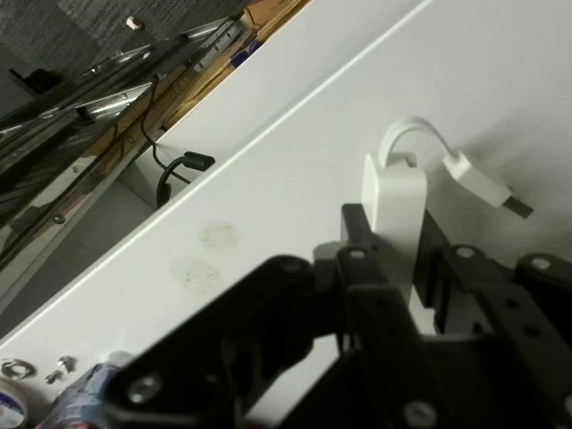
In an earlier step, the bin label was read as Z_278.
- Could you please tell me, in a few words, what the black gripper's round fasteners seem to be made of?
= Shiny metal, it seems
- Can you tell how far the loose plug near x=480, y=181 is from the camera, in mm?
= 165
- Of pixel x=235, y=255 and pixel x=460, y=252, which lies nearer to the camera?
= pixel x=460, y=252
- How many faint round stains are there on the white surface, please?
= There are two faint round stains on the white surface.
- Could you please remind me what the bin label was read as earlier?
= The bin label was read as Z_278.
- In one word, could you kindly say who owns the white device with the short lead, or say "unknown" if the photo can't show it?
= Unknown
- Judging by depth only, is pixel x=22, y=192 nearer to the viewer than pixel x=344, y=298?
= no
